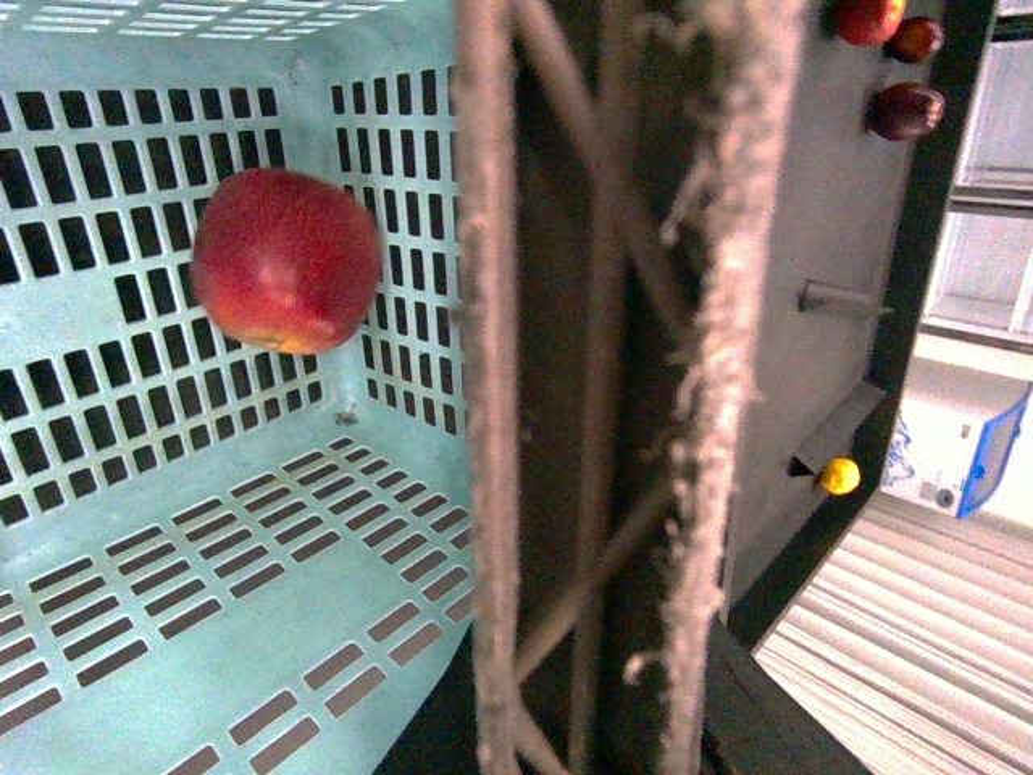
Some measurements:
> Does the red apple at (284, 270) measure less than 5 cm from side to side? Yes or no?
no
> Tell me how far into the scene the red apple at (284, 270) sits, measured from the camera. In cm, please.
26.6 cm
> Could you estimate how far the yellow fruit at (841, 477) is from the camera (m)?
1.242 m
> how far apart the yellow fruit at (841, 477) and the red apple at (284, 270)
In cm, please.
123.5 cm
